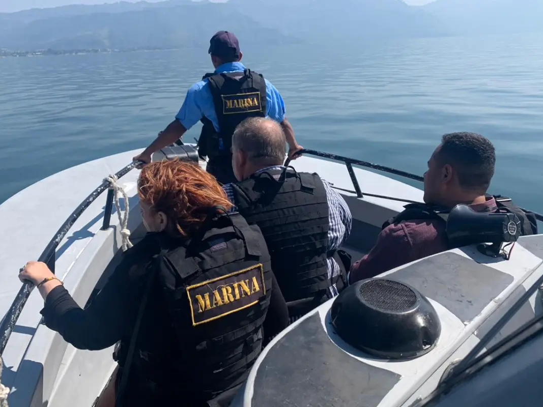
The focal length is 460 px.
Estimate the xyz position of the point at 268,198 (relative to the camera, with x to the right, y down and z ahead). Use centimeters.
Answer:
(-1, -2, 224)

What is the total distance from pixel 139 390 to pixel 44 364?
58 centimetres

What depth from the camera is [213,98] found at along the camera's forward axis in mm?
3720

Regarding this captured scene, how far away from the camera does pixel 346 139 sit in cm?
947

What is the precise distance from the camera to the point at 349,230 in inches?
103

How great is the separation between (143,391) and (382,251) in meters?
1.16

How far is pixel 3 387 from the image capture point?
62.6 inches

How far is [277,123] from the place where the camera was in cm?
264

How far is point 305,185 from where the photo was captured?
2322 millimetres

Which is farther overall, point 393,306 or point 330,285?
point 330,285

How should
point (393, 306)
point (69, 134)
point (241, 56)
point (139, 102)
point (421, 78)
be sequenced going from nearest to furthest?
point (393, 306) < point (241, 56) < point (69, 134) < point (139, 102) < point (421, 78)

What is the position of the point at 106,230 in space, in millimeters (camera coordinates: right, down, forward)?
(-1182, 191, 3256)

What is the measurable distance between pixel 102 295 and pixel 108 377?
160 cm

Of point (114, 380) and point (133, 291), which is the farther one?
point (114, 380)

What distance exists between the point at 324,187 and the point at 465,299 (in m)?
1.08

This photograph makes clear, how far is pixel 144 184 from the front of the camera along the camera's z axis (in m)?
1.69

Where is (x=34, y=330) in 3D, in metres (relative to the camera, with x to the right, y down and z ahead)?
(-1.19, 0.64, 2.29)

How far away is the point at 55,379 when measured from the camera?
226 centimetres

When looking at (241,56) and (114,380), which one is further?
(241,56)

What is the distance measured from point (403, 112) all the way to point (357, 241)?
322 inches

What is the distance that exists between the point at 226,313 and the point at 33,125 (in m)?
11.4

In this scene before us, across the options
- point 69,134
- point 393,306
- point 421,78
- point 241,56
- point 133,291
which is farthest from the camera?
point 421,78

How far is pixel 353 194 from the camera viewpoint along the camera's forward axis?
3983mm
